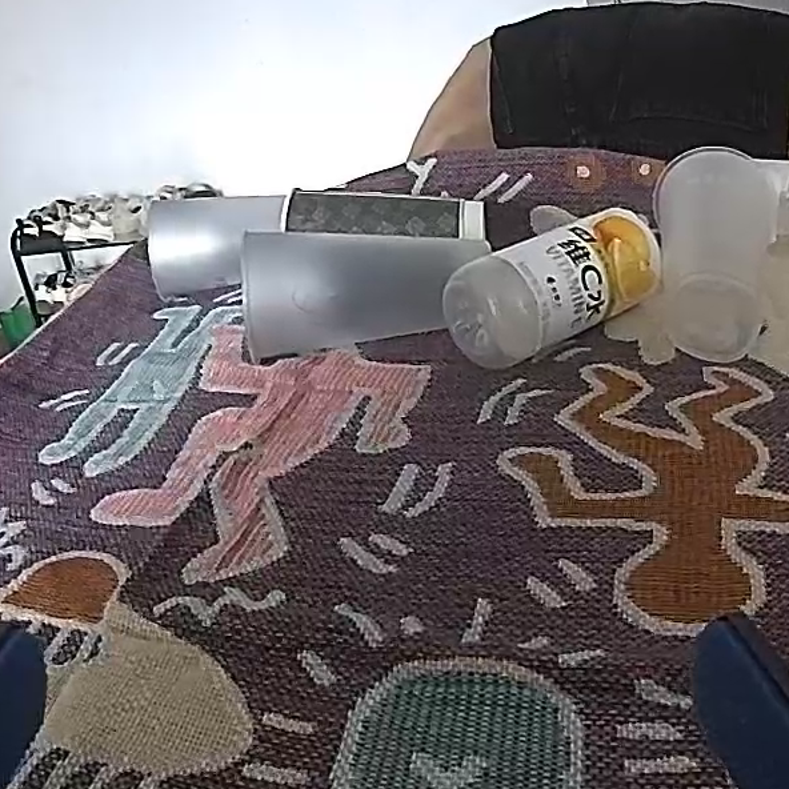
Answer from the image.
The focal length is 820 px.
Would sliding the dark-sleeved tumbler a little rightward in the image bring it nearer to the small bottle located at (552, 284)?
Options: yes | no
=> yes
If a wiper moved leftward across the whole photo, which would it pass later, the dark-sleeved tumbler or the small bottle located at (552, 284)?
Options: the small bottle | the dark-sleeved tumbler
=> the dark-sleeved tumbler
